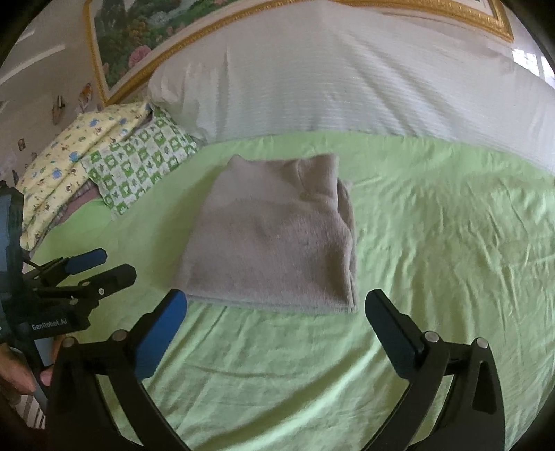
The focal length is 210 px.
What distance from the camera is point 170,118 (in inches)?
22.33

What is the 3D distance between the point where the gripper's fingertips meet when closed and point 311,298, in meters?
0.079

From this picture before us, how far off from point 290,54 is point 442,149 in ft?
1.266

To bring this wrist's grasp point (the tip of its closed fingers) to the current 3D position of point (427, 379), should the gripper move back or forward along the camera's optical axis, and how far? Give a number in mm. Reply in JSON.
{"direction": "back", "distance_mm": 86}

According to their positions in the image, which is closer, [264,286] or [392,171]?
[264,286]

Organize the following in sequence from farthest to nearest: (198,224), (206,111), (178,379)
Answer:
(206,111) → (198,224) → (178,379)

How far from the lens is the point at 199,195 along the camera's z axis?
418mm

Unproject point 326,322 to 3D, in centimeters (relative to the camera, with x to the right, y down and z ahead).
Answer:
(5.1, 9.3, 20.5)

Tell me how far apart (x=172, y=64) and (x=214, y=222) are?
1.833ft

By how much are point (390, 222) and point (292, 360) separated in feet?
0.760

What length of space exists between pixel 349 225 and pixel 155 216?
40.3 cm

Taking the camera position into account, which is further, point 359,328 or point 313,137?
point 313,137

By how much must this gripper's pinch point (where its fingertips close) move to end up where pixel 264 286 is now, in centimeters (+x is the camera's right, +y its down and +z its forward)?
(-1.3, 1.5, 7.3)

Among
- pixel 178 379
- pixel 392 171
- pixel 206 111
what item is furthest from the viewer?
pixel 206 111

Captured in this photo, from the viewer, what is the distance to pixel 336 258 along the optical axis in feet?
0.640

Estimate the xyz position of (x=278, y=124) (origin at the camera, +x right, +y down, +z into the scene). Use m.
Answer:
(0.003, -0.266, 0.478)

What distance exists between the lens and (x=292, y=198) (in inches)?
10.88

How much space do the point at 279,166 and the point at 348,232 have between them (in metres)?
0.202

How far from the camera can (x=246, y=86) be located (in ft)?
1.403

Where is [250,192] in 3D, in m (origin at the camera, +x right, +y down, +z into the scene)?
(-0.036, -0.056, 0.293)

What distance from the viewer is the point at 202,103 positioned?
1.566 feet

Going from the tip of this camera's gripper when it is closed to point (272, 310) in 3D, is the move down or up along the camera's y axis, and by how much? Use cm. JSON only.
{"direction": "down", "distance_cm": 4.7}

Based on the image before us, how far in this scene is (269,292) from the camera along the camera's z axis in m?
0.202

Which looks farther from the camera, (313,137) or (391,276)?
(313,137)

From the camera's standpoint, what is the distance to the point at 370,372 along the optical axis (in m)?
0.157

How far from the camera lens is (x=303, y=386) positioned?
160mm

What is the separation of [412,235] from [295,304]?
0.642 feet
